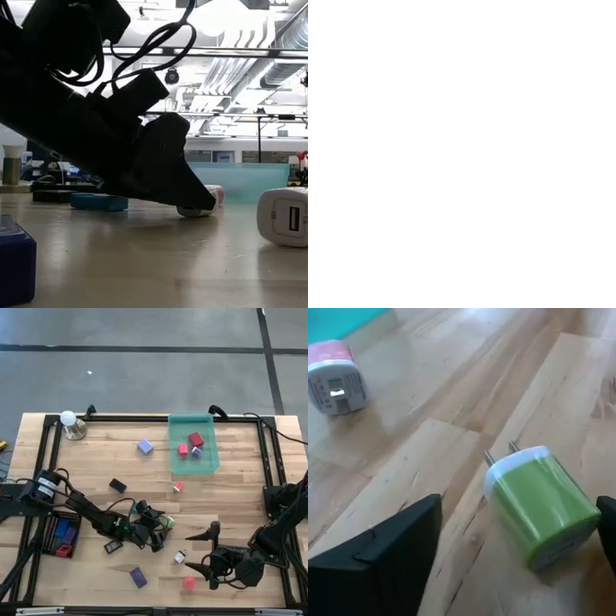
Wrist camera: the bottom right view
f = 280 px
1. Give me the side offset to the green-and-white charger plug seen at column 542, row 516, measured from the fingertips. Report lengths in cm. Return JSON. Use signs: + is right.
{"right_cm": 0.6}
2. Give me the side offset to the pink-topped charger seen at column 334, row 378, measured from the fingertips. Report lengths in cm. Return JSON. Positive means right.
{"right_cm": -9.7}
3. How much reach is still needed along the approach axis to get level with the pink-topped charger seen at column 334, row 378, in cm? Return JSON.
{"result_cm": 5.9}
4. Please tell me the depth of the green-and-white charger plug seen at column 542, row 516 as seen from the camera. Report lengths in cm. Return JSON.
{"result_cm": 8.7}
